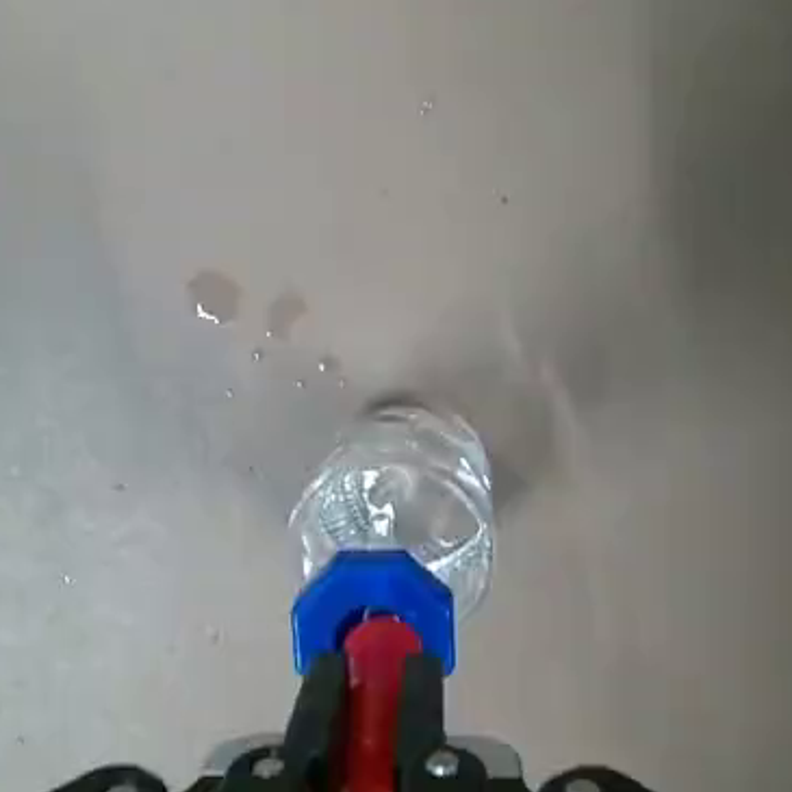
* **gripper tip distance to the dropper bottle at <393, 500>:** 62 millimeters
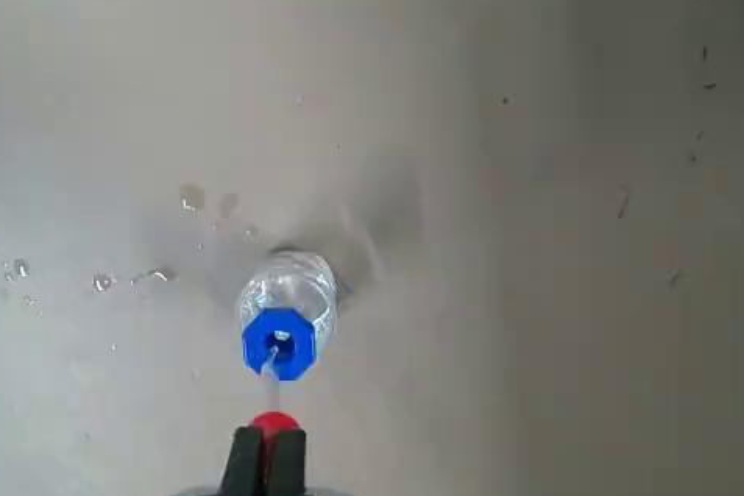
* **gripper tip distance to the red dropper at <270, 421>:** 11 millimeters
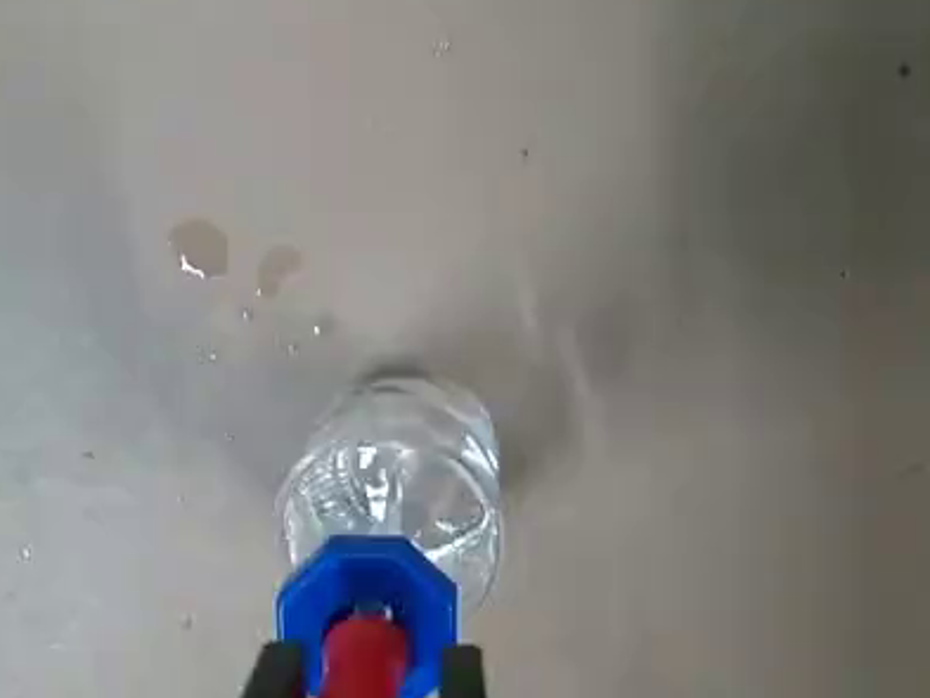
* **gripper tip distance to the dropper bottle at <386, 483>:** 57 millimeters
